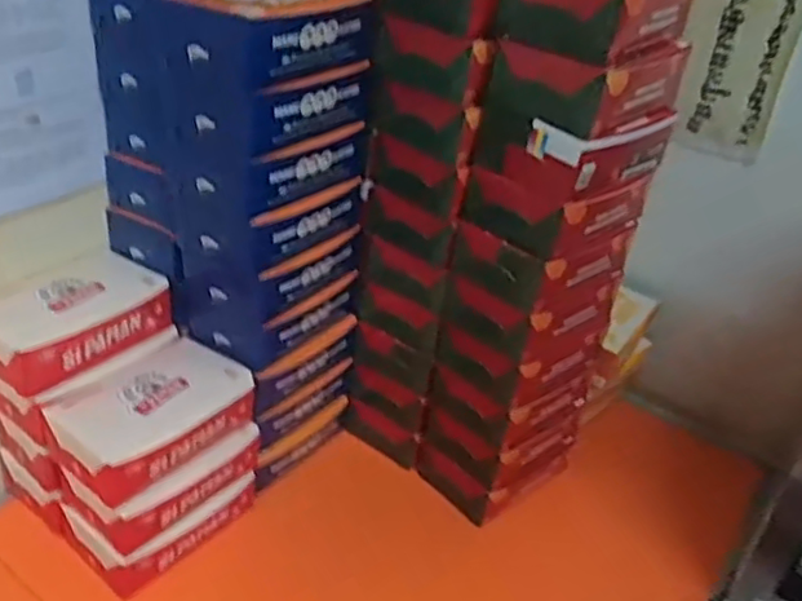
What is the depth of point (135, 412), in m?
0.717
